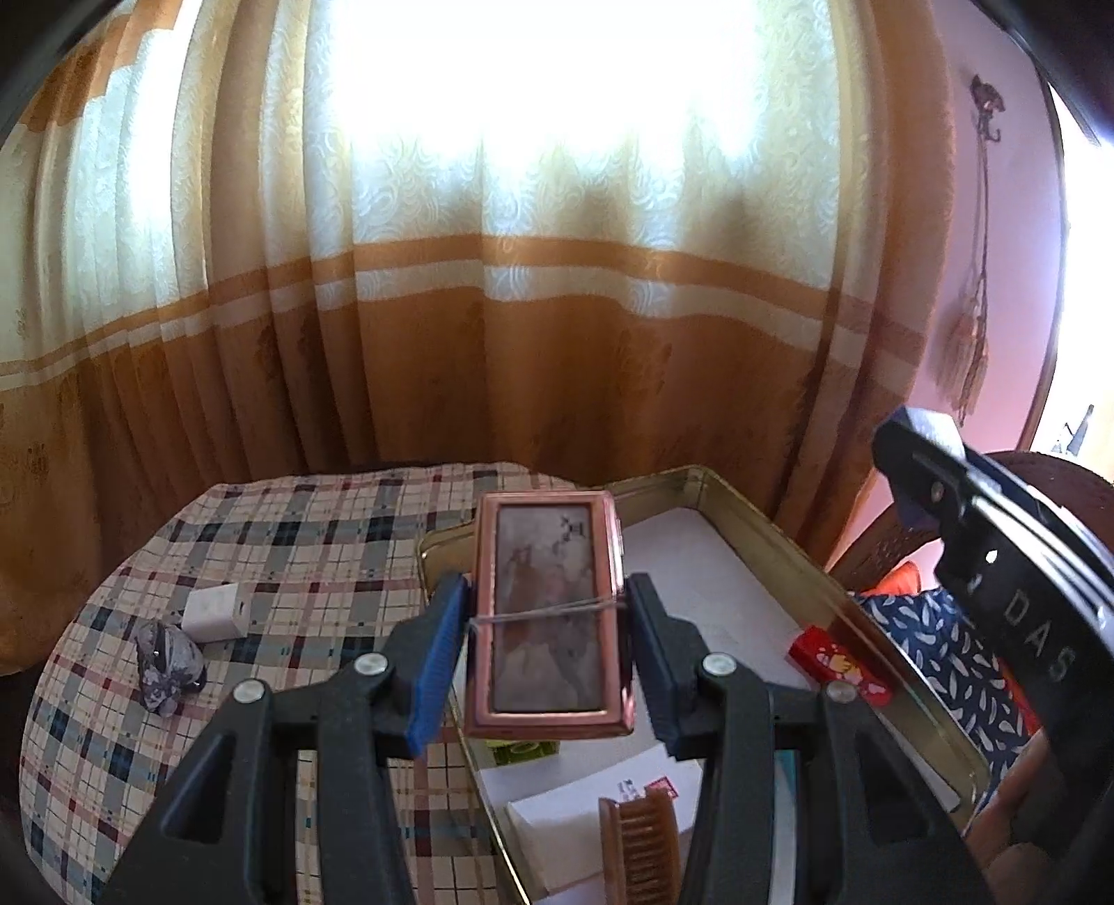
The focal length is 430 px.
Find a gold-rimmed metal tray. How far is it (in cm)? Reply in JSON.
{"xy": [806, 592], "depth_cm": 20.8}
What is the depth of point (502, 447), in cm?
48.9
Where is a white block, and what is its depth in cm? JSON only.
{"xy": [218, 610], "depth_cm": 20.8}
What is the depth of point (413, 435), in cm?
52.3
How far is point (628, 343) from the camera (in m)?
0.403
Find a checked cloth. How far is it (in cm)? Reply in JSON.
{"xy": [326, 551], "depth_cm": 28.8}
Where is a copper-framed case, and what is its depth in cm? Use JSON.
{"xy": [613, 718], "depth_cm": 9.1}
